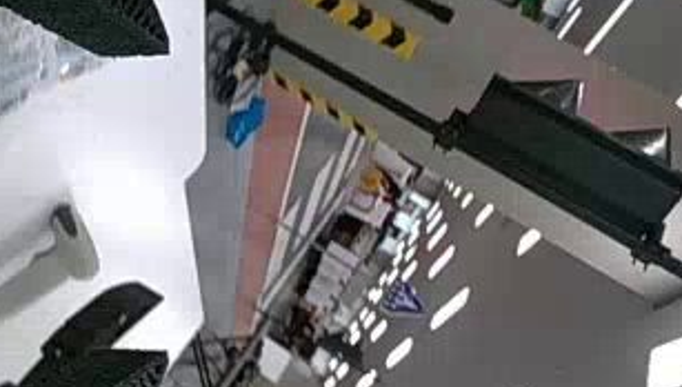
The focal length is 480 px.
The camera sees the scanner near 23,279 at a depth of 55.5 cm.
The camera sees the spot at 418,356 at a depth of 749.7 cm.
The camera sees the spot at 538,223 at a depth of 268.7 cm.
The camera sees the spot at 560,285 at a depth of 413.2 cm.
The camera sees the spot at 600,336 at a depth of 309.0 cm.
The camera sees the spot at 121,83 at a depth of 58.7 cm.
